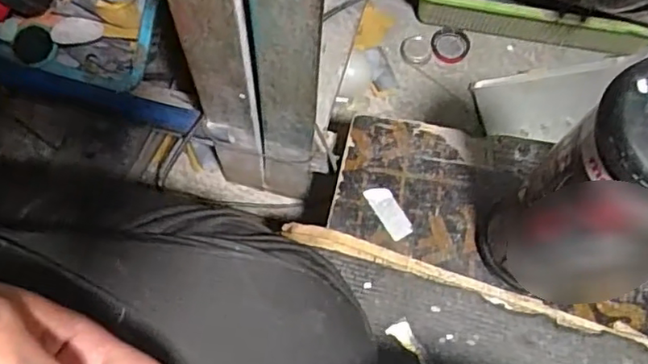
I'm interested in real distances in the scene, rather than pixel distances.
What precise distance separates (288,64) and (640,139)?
0.22 meters

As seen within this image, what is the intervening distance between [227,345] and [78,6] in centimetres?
44.1

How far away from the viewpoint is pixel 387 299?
463 millimetres

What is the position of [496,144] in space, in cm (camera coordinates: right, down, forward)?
(15.2, -3.3, 52.8)

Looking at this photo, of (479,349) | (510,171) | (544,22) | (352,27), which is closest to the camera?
(479,349)

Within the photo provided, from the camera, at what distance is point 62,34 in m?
0.56

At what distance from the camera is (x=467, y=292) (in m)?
0.46

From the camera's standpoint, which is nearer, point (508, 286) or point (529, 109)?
point (508, 286)

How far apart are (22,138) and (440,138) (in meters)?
0.48

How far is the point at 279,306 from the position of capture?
340mm

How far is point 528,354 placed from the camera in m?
0.45

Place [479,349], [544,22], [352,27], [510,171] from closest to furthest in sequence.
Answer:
[479,349] < [510,171] < [352,27] < [544,22]

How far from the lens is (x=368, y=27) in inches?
29.73

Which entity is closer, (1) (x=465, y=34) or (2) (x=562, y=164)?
(2) (x=562, y=164)

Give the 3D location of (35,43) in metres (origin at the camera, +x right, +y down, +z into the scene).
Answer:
(-0.279, -0.133, 0.576)

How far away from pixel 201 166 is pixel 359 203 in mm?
248

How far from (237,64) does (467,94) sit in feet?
1.29

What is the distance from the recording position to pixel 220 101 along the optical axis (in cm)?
48.6

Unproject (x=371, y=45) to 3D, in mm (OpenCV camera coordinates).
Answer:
(60, -174, 759)

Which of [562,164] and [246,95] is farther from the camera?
[246,95]

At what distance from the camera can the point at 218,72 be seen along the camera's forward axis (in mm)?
444

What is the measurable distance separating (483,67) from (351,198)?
0.34 metres

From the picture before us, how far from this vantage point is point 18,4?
1.937ft
